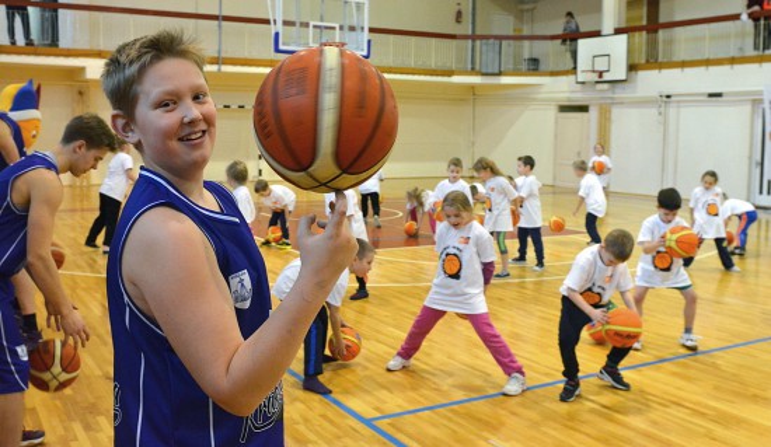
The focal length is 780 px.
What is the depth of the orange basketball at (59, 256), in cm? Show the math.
Endpoints: (52, 242), (62, 266)
True span: about 18.8 cm
Span in the image = sqrt((62 - 52)^2 + (266 - 242)^2) = 26 px
Depth = focal length * true span / span in the image = 780 * 18.8 / 26 = 564.0 cm
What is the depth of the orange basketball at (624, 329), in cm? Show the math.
Endpoints: (622, 307), (622, 347)
True span: about 28.2 cm
Span in the image = 347 - 307 = 40 px
Depth = focal length * true span / span in the image = 780 * 28.2 / 40 = 549.9 cm
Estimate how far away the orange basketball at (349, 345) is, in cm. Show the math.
Endpoints: (344, 327), (344, 361)
True span: about 26.6 cm
Span in the image = 361 - 327 = 34 px
Depth = focal length * true span / span in the image = 780 * 26.6 / 34 = 610.2 cm
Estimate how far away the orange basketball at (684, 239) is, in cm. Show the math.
Endpoints: (664, 241), (699, 241)
True span: about 29.6 cm
Span in the image = 699 - 664 = 35 px
Depth = focal length * true span / span in the image = 780 * 29.6 / 35 = 659.7 cm
